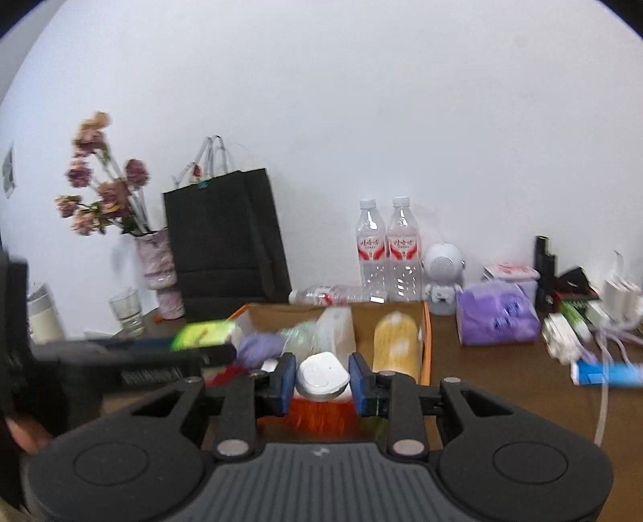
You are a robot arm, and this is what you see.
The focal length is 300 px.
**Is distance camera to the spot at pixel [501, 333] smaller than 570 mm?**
yes

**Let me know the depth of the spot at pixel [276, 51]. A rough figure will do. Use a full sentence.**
The spot at pixel [276, 51] appears at a camera distance of 507 mm.

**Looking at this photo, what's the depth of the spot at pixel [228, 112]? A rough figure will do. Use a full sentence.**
The distance from the camera to the spot at pixel [228, 112] is 593 mm.

